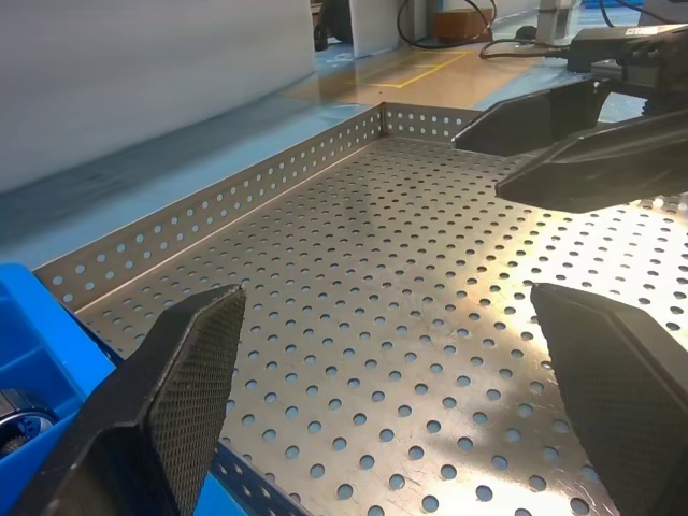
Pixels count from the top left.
Q1. Can you see whether the spot at pixel column 355, row 378 or the spot at pixel column 294, row 36 is farther from the camera? Answer in a sentence.
A1. That would be the spot at pixel column 294, row 36.

Q2. From the spot at pixel column 410, row 130, how far is the spot at pixel column 114, row 192? Tell me briefly.
A2. approx 34.4cm

Q3. What's the depth of the spot at pixel column 69, row 248 in this frame? Tell me briefly.
A3. Close to 36.9cm.

